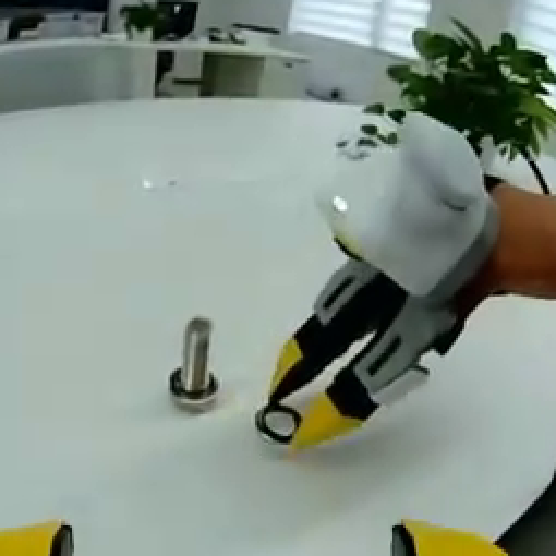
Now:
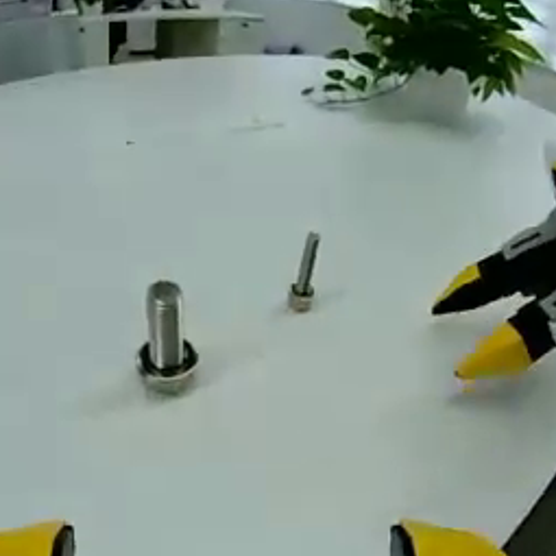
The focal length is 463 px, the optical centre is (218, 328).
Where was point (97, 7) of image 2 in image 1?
[146, 34]
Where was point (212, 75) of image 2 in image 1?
[254, 119]
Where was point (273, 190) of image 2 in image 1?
[300, 241]
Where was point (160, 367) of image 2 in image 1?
[188, 390]
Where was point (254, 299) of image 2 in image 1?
[273, 339]
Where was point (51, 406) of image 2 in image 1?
[92, 412]
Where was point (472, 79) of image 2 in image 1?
[498, 142]
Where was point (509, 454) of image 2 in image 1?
[481, 491]
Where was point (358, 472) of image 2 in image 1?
[346, 492]
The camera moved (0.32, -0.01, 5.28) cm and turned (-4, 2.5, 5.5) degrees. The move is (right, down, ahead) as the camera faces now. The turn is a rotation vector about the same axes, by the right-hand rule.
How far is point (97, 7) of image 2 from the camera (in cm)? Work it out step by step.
In image 1: (146, 34)
Lens distortion: too large to triangulate
Depth ≈ 248.6 cm
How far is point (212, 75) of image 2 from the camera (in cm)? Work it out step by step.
In image 1: (254, 119)
Lens distortion: too large to triangulate
Depth ≈ 96.3 cm
